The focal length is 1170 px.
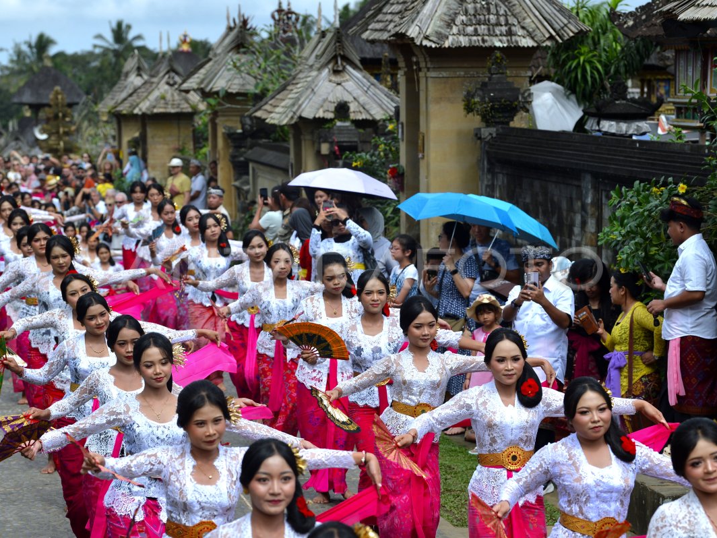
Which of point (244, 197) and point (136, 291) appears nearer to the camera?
point (136, 291)

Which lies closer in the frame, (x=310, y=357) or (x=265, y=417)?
(x=265, y=417)

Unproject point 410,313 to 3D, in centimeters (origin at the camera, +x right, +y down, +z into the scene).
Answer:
(33, 28, 749)

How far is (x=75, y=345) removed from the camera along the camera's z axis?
7.93m

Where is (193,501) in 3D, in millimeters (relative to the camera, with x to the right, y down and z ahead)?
(-788, 1106, 5564)

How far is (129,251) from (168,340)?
10038 mm

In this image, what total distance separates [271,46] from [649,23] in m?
10.9

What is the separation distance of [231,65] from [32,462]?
16.6 m

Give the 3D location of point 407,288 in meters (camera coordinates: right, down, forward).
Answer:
(0.45, 0.18, 10.80)

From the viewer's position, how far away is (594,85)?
16.0 meters

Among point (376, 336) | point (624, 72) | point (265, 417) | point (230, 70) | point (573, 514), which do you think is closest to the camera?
point (573, 514)

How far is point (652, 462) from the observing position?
5.70 meters

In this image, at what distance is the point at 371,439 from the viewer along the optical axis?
8.21 m

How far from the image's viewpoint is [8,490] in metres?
9.33

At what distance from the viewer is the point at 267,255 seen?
410 inches

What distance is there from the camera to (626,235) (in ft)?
31.3

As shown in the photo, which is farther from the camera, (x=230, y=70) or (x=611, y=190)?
(x=230, y=70)

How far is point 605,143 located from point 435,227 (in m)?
4.33

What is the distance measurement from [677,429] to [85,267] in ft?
24.3

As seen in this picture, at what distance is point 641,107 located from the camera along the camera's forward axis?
1538cm

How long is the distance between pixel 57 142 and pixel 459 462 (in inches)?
1788

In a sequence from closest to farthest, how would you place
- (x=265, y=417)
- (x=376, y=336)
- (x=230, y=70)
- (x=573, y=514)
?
(x=573, y=514) < (x=265, y=417) < (x=376, y=336) < (x=230, y=70)

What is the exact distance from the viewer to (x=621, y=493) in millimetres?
5713
